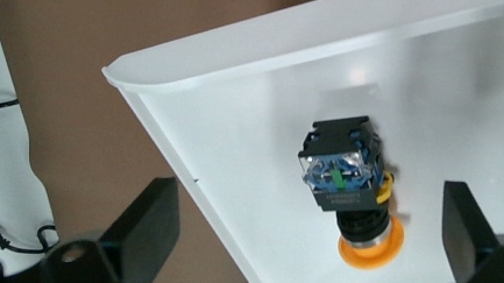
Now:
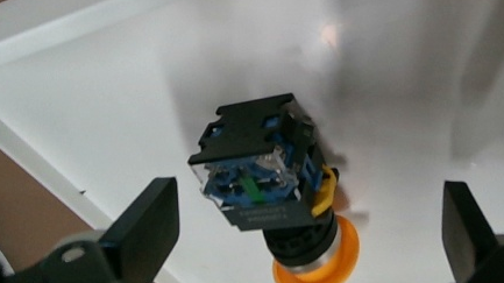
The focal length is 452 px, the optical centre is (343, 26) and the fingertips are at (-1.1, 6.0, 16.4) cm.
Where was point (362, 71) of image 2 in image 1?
[419, 105]
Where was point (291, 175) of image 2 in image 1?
[367, 169]
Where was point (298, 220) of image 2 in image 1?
[367, 205]
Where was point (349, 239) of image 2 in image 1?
[396, 230]
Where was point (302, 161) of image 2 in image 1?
[373, 163]
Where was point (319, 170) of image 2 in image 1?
[381, 173]
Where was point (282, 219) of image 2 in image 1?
[355, 203]
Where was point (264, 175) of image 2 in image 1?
[348, 168]
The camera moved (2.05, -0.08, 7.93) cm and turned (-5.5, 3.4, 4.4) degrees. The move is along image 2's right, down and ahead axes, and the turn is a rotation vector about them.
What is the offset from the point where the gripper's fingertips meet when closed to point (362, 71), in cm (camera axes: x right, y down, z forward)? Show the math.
Match in image 1: (419, 105)
Lens distortion: small
Corrected for the turn = (419, 105) rotated by (5.5, -3.4, -4.4) degrees = (395, 56)
Shift in x = 395 - 362 = 33 px
Pixels from centre = 395 - 343 = 52 px
Depth = (focal length * move right - pixels from centre * move ahead) / shift = (452 * 2.05 - 52 * 7.93) / 33 = (926.6 - 412.36) / 33 = 514.24 / 33 = 15.6 cm
Right of the camera = (x - centre x) * depth / focal length = (362 - 343) * 15.6 / 452 = 0.7 cm
Down from the camera = (y - centre y) * depth / focal length = (71 - 26) * 15.6 / 452 = 1.6 cm
Offset = (right, down, depth) - fingertips = (0.7, 1.6, 15.6) - (-1.1, 6.0, 16.4) = (1.8, -4.4, -0.8) cm
If I closed now, would that point be between the fingertips? no
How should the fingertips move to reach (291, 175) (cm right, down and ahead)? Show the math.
Match in image 1: (367, 169)
Lens distortion: small
Corrected for the turn = (367, 169) rotated by (5.5, -3.4, -4.4) degrees = (349, 121)
Shift in x = 349 - 291 = 58 px
Pixels from centre = 349 - 343 = 6 px
Depth = (focal length * move right - pixels from centre * move ahead) / shift = (452 * 2.05 - 6 * 7.93) / 58 = (926.6 - 47.58) / 58 = 879.02 / 58 = 15.2 cm
Right of the camera = (x - centre x) * depth / focal length = (291 - 343) * 15.2 / 452 = -1.7 cm
Down from the camera = (y - centre y) * depth / focal length = (175 - 26) * 15.2 / 452 = 5.0 cm
Offset = (right, down, depth) - fingertips = (-1.7, 5.0, 15.2) - (-1.1, 6.0, 16.4) = (-0.6, -1.0, -1.2) cm
If I closed now, would that point be between the fingertips? maybe
